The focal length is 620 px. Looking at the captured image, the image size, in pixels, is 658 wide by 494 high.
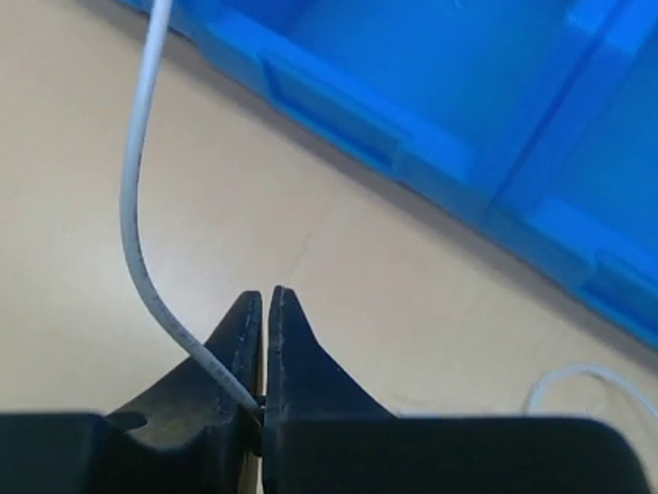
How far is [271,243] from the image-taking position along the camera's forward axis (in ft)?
0.934

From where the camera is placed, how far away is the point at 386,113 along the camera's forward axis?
0.799ft

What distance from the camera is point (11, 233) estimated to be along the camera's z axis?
0.288 meters

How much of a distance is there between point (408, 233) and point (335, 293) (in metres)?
0.044

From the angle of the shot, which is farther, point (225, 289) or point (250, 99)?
point (250, 99)

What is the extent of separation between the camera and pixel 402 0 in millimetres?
326

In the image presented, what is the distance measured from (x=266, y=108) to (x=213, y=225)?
0.067m

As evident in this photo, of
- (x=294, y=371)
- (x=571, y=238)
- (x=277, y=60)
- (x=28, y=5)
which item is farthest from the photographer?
(x=28, y=5)

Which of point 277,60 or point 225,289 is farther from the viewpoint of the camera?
point 225,289

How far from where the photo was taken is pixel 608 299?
0.241m

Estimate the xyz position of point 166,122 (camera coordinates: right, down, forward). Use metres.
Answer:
(-0.083, -0.063, 0.307)

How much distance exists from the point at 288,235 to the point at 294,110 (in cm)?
5.7

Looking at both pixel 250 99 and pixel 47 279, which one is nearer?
pixel 47 279

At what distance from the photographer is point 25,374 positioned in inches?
10.45

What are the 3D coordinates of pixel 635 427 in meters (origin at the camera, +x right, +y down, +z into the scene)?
(0.122, 0.072, 0.255)

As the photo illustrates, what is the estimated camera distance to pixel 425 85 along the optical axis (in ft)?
1.012

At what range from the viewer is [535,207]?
22.6 cm

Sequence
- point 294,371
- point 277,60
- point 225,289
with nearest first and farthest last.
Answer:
point 294,371, point 277,60, point 225,289

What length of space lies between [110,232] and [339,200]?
110 millimetres

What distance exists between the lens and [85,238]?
0.287m

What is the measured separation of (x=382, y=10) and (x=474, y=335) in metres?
0.175

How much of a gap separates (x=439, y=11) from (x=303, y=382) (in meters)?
0.281

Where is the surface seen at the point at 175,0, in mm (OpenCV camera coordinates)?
(-67, -108, 262)
